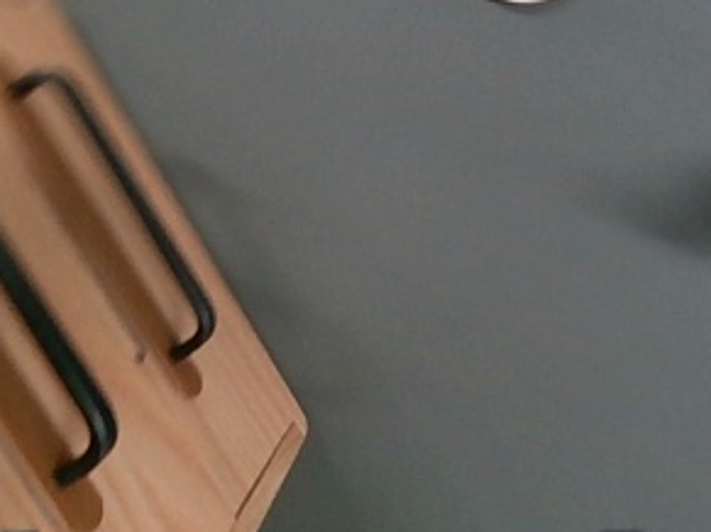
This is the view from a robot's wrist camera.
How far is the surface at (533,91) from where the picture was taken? roughly 57.2 cm
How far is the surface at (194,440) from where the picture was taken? roughly 48.5 cm
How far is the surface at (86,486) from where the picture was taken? roughly 37.8 cm
